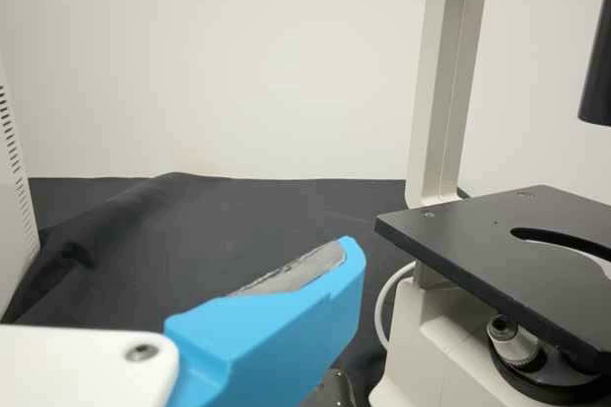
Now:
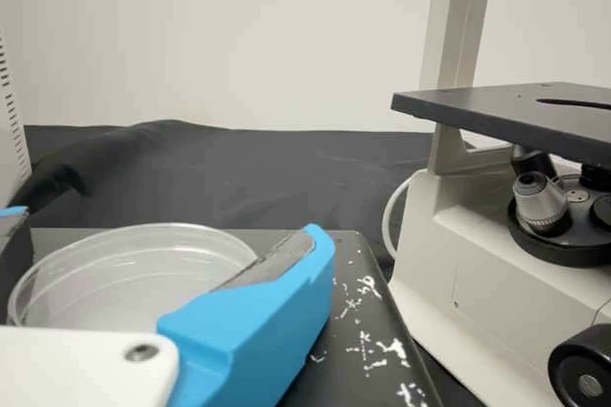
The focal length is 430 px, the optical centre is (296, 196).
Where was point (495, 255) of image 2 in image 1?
[477, 381]
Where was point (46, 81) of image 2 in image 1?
[56, 137]
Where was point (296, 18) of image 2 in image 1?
[297, 79]
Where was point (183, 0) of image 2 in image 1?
[189, 63]
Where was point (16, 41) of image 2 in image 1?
[28, 100]
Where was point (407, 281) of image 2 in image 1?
[397, 382]
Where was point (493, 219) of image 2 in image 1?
[476, 336]
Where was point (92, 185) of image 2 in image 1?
[98, 254]
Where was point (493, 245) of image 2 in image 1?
[475, 368]
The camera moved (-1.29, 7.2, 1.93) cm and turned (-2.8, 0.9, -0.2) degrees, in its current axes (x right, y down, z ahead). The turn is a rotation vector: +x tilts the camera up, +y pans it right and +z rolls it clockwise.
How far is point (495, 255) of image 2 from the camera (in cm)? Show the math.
In image 1: (477, 381)
Lens distortion: small
Without the rotation = (477, 381) rotated by (2.8, -0.9, 0.2) degrees = (465, 356)
Shift in y = 356 - 255 = 101 px
Pixels from centre = 356 - 196 = 160 px
Depth = (focal length * move down - pixels from centre * move ahead) / shift = (430 * 7.2 - 160 * 1.93) / 101 = (3096 - 308.8) / 101 = 2787.2 / 101 = 27.6 cm
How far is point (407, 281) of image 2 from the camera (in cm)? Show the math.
In image 1: (397, 382)
Lens distortion: small
Without the rotation = (397, 382) rotated by (2.8, -0.9, 0.2) degrees = (387, 357)
Shift in y = 357 - 281 = 76 px
Pixels from centre = 357 - 196 = 161 px
Depth = (focal length * move down - pixels from centre * move ahead) / shift = (430 * 7.2 - 161 * 1.93) / 76 = (3096 - 310.73) / 76 = 2785.27 / 76 = 36.6 cm
